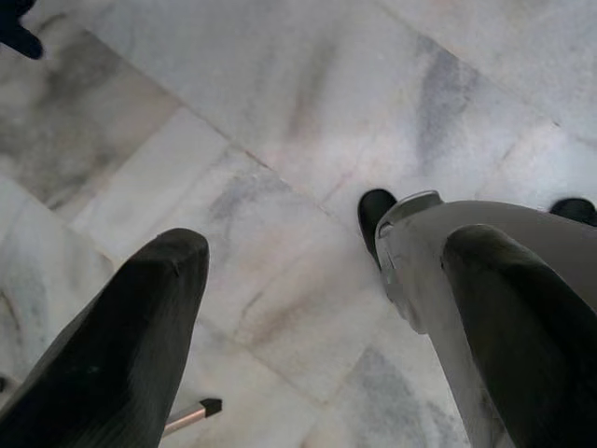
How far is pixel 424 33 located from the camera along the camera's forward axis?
1.995 ft

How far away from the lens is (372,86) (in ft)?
2.039

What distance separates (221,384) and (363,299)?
293 millimetres

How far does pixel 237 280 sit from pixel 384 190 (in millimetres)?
294

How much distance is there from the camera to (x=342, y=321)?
63.8cm

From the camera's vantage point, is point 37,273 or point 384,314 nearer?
point 384,314

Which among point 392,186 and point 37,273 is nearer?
point 392,186

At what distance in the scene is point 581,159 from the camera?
0.587 meters

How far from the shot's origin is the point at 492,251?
0.085 meters

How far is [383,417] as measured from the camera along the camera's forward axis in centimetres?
63.4

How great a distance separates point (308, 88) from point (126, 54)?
33.7 cm

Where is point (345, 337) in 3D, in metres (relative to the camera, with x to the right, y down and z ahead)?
(0.069, 0.192, 0.638)

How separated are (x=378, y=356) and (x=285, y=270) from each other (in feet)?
0.689

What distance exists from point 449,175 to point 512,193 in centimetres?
10.2

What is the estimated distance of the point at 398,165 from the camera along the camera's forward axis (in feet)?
2.025

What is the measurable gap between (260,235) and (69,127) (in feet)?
1.353

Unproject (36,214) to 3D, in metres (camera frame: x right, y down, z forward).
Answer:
(-0.507, -0.017, 0.711)

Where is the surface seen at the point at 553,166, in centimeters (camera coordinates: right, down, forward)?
(38.8, -8.8, 58.9)

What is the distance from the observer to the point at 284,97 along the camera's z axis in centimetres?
64.0

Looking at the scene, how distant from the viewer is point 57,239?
70.7cm

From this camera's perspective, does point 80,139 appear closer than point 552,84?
No
